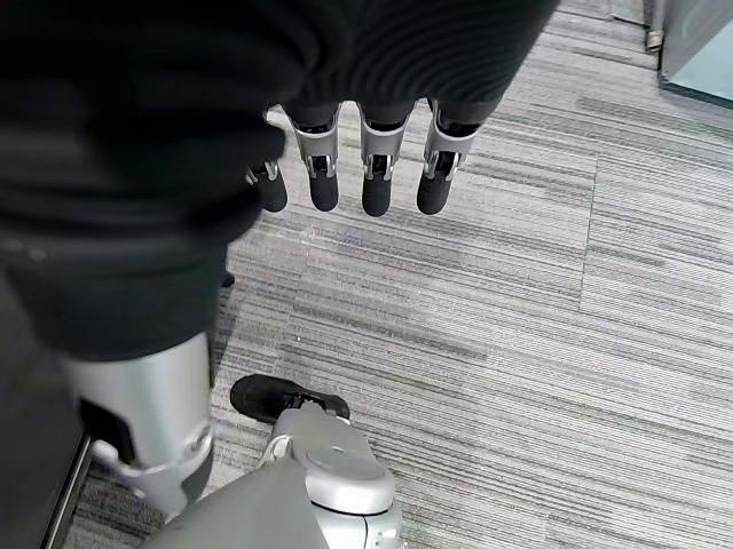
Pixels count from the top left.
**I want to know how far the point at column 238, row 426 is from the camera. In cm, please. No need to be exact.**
56

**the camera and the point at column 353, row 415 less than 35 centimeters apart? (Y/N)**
N

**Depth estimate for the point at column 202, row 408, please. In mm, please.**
83

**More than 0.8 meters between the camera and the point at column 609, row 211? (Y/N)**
N

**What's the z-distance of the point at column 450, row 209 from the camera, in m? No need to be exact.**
0.62

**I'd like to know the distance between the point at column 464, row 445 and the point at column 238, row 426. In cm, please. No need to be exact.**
34

